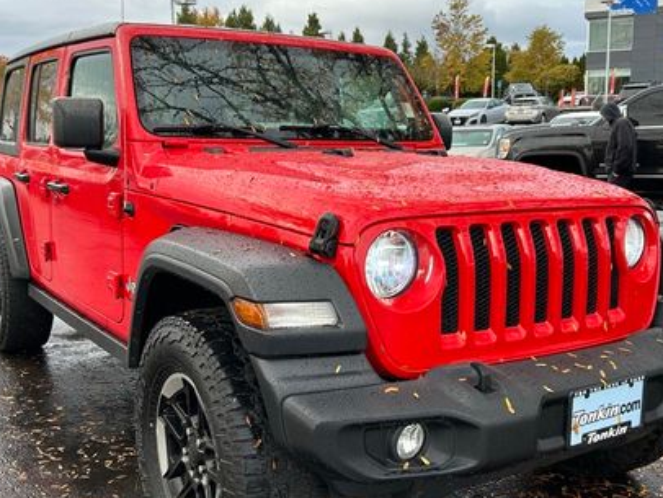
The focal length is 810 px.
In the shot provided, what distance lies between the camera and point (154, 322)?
3198mm

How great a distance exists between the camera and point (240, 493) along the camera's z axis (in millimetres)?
2391

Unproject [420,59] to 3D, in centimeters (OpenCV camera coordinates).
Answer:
(675, -1437, 6173)

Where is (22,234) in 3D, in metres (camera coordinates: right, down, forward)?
(-1.89, -0.09, 5.00)

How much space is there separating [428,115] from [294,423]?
2717 millimetres

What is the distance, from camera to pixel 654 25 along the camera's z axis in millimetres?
54176

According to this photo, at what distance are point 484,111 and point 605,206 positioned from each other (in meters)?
31.8

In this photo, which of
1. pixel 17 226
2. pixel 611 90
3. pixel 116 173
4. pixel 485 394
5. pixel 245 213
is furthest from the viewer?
pixel 611 90

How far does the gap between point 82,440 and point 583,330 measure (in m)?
2.57

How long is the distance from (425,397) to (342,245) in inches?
19.7

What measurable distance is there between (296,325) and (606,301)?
1.19 m

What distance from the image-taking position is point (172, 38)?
3.82m

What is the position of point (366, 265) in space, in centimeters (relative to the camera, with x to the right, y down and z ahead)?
(10, 5, 238)

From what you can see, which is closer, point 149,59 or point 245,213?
point 245,213

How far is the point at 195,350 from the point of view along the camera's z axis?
2592 millimetres

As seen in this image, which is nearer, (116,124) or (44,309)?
(116,124)

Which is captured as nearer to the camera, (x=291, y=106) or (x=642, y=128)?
(x=291, y=106)

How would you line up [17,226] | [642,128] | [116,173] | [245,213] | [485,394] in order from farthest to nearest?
1. [642,128]
2. [17,226]
3. [116,173]
4. [245,213]
5. [485,394]

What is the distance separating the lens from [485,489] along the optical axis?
3.54m

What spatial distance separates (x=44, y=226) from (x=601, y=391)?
10.7ft

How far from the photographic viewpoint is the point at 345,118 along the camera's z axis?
4051mm

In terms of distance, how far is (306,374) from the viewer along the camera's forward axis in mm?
2270

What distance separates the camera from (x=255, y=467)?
2.39 metres
